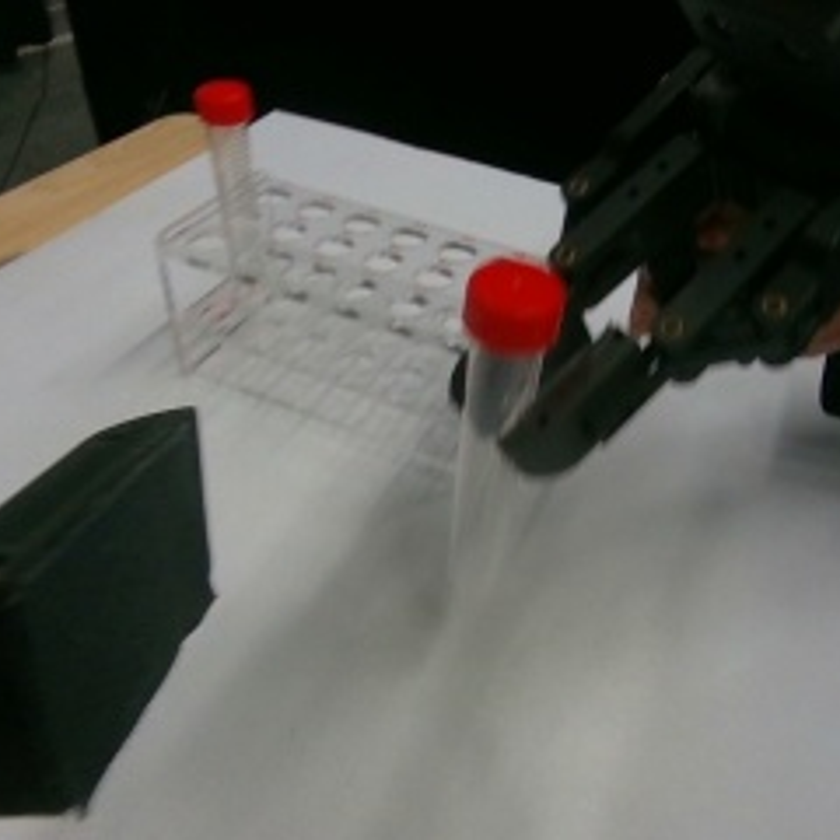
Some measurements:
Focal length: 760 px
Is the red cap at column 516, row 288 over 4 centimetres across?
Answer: no
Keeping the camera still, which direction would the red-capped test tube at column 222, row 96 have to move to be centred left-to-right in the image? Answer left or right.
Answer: right
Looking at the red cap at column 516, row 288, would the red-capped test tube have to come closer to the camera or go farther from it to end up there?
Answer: closer
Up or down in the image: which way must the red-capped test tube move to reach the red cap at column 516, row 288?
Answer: down
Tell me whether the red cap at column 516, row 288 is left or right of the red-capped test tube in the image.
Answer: right
